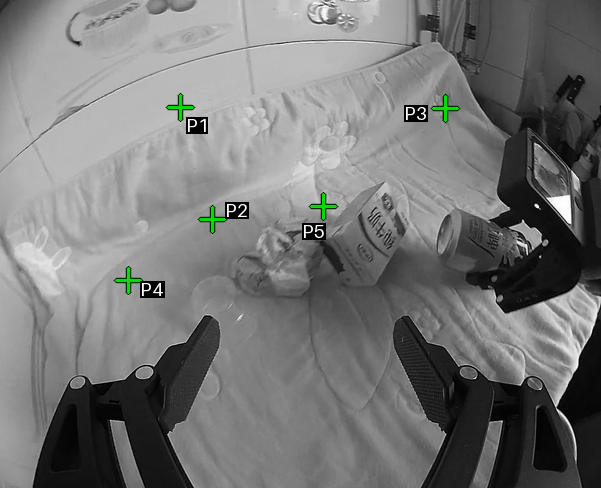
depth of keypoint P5 around 369 millimetres
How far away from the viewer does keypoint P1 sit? around 286 millimetres
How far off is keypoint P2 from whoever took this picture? around 360 millimetres
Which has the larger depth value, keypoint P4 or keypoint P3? keypoint P3
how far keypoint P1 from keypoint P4 around 240 millimetres
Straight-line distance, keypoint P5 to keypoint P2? around 162 millimetres
